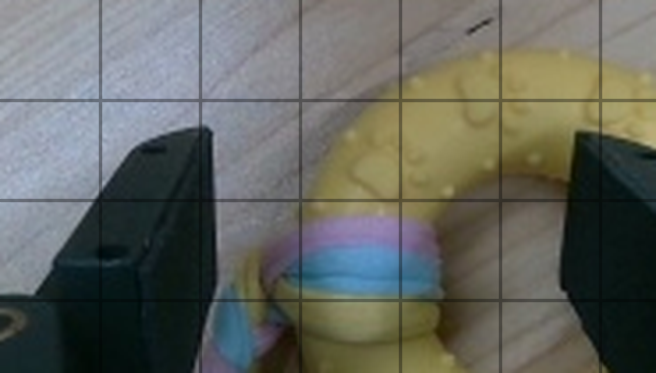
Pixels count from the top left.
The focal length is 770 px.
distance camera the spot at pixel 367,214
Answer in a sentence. The estimated depth of the spot at pixel 367,214 from the camera is 11.0 cm.
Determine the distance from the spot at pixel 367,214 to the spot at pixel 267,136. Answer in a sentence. The distance of the spot at pixel 367,214 from the spot at pixel 267,136 is about 3.4 cm.
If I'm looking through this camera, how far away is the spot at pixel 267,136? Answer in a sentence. The spot at pixel 267,136 has a depth from the camera of 13.8 cm.
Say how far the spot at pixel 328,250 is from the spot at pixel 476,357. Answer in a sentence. The 3D distance between the spot at pixel 328,250 and the spot at pixel 476,357 comes to 3.8 cm.
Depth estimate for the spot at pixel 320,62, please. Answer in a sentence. The estimated depth of the spot at pixel 320,62 from the camera is 13.9 cm.
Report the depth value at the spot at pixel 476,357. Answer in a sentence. The estimated depth of the spot at pixel 476,357 from the camera is 13.0 cm.
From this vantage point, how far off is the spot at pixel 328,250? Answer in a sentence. The range from the camera to the spot at pixel 328,250 is 10.9 cm.
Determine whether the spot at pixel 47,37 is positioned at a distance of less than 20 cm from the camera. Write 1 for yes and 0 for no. 1
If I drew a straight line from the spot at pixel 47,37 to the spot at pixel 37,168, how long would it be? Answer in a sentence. The estimated distance from the spot at pixel 37,168 to the spot at pixel 47,37 is 2.5 cm.
